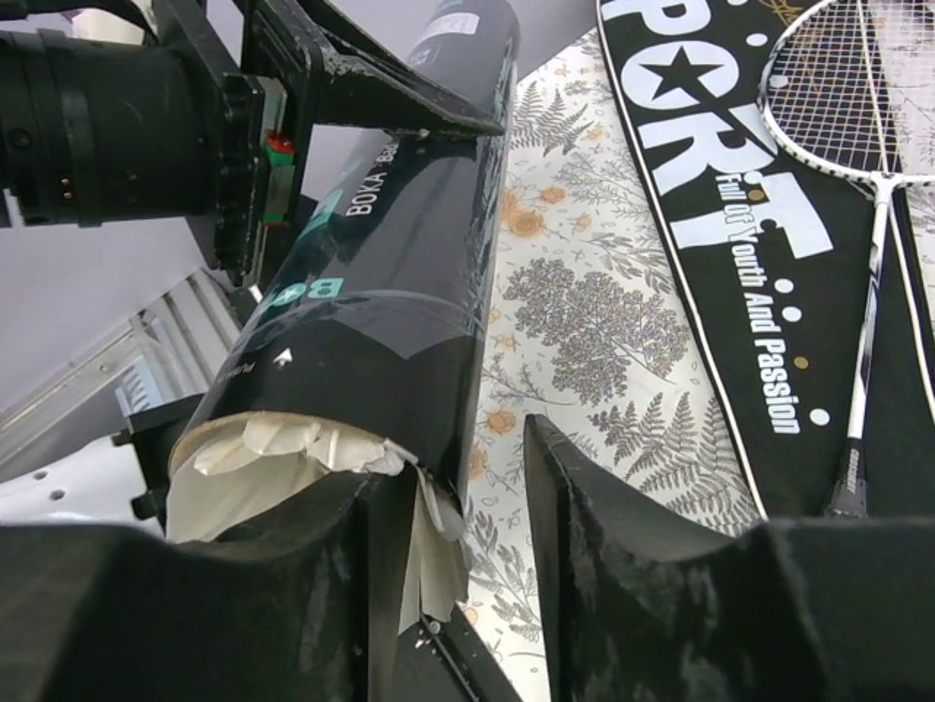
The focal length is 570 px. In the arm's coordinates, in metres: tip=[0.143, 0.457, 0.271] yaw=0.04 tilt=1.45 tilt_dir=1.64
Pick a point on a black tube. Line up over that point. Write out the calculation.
Black tube: at (374, 306)
Going straight down, the gripper lands at: (466, 431)
Gap right in the picture ≈ -0.012 m
Gap up in the picture ≈ 0.020 m
Picture right, in the arm's axes = (cos(yaw), sin(yaw)) = (cos(0.04), sin(0.04)) = (0.999, 0.040)
Picture up, in the arm's axes = (-sin(yaw), cos(yaw)) = (-0.040, 0.999)
Move = gap right * picture right + gap up * picture up = -0.012 * (0.999, 0.040) + 0.020 * (-0.040, 0.999) = (-0.013, 0.019) m
Goal = tip + move = (0.143, 0.457) + (-0.013, 0.019) = (0.130, 0.476) m
Distance to move = sqrt((-0.013)^2 + 0.019^2) = 0.023 m
Lined up before the move (within 0.02 m)? 0.023 >= 0.02, so no
